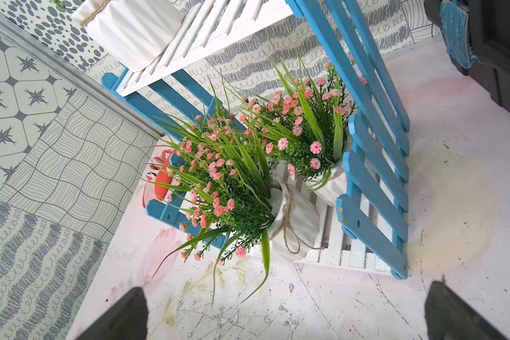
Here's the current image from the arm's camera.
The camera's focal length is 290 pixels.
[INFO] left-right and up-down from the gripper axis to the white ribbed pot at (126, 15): 16.1 cm left / 6.3 cm up
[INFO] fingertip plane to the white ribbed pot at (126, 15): 24.7 cm
